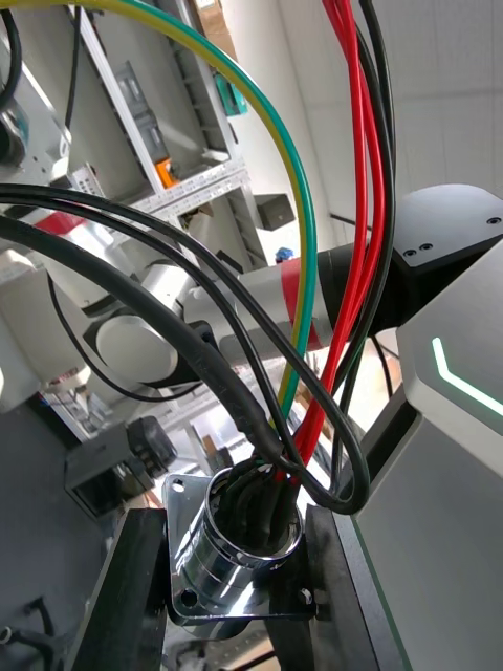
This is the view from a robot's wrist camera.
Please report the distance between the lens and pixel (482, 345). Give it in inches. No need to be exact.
7in

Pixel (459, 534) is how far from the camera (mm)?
156mm

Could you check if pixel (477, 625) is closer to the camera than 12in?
Yes

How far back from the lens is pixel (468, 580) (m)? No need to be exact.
0.15m

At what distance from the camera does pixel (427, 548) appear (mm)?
161mm

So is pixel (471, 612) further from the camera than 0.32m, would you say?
No

